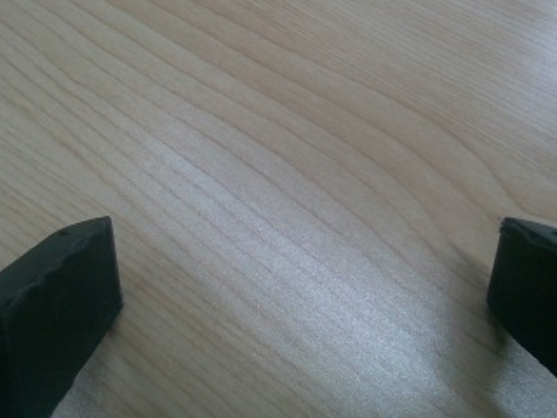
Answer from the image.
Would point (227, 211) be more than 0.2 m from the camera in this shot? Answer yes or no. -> no
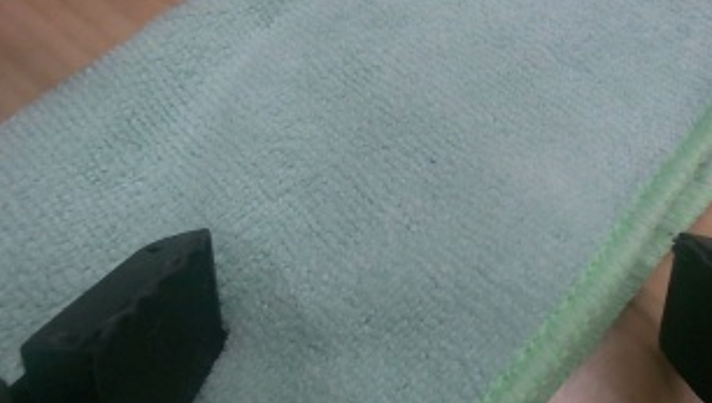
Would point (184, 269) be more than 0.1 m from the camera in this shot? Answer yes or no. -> no
